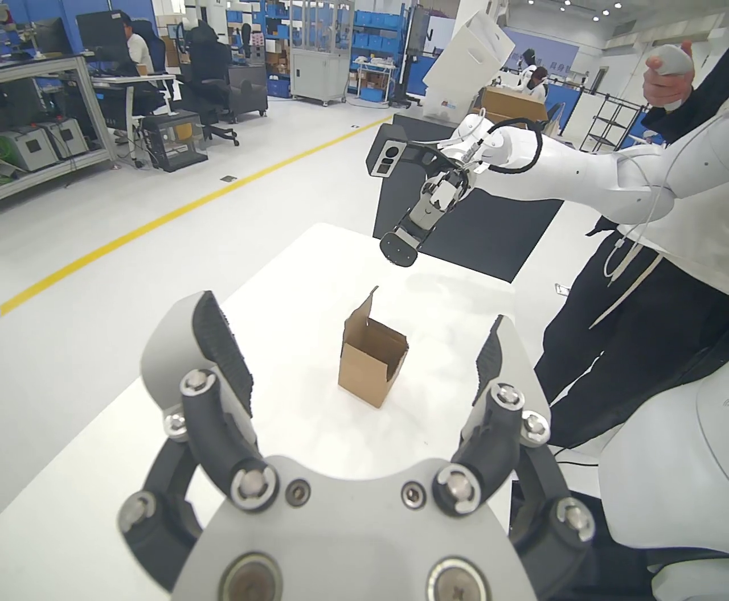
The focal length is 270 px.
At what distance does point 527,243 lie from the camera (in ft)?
3.824

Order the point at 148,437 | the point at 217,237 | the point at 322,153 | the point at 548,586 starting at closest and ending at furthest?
the point at 548,586, the point at 148,437, the point at 217,237, the point at 322,153

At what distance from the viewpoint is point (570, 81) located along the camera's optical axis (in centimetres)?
489.5

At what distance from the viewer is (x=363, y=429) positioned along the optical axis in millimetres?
420

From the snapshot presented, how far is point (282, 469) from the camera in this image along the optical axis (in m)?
0.063

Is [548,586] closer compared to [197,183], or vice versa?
[548,586]

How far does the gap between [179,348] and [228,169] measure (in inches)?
122.86

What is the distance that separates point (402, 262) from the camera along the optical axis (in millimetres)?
405

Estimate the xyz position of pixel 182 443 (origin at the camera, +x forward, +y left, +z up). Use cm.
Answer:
(7.7, 5.0, -4.1)

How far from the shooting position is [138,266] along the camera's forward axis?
60.88 inches

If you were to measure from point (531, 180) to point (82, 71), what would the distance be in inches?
129.55

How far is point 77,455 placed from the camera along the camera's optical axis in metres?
0.345

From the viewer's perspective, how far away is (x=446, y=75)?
3.246ft

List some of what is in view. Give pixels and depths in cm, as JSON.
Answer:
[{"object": "dark cabinet", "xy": [484, 240], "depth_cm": 123.2}]

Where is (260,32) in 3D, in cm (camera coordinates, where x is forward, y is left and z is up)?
(492.5, 185.2, 529.5)

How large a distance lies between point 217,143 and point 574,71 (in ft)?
22.819

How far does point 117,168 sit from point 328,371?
325.7cm

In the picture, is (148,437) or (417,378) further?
(417,378)
